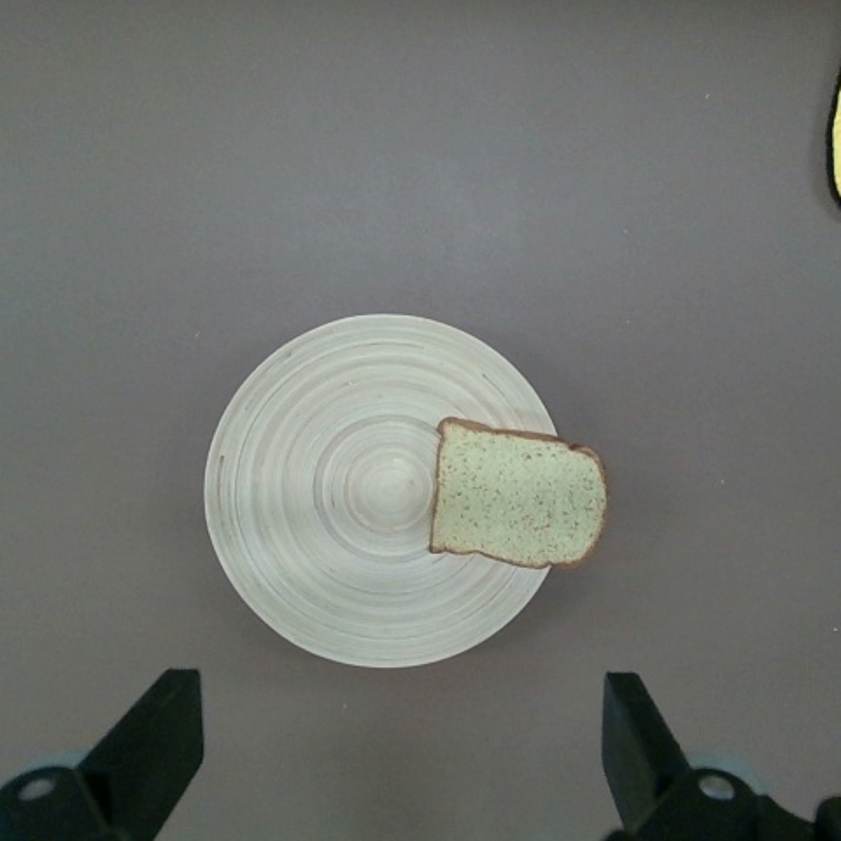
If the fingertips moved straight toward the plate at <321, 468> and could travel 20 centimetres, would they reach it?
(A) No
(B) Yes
A
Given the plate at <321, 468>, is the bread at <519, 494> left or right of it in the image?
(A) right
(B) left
A
